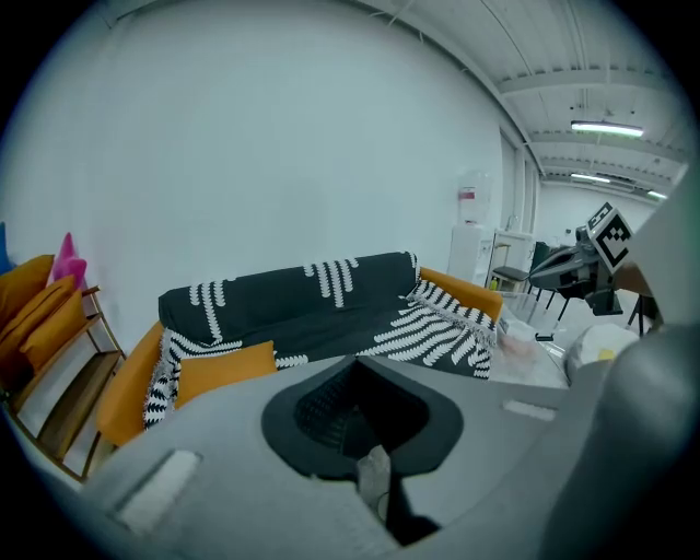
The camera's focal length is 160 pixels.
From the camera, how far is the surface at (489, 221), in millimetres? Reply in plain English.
I'd say 1251 millimetres.
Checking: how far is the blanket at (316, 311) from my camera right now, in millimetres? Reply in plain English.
Estimated at 850 millimetres.
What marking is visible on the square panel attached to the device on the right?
A black-and-white blocky marker pattern
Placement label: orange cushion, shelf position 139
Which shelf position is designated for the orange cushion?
Shelf position 139
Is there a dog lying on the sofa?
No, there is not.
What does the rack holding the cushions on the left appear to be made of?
The rack appears to be made of wood.
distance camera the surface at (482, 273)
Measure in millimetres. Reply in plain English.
Approximately 1289 millimetres.
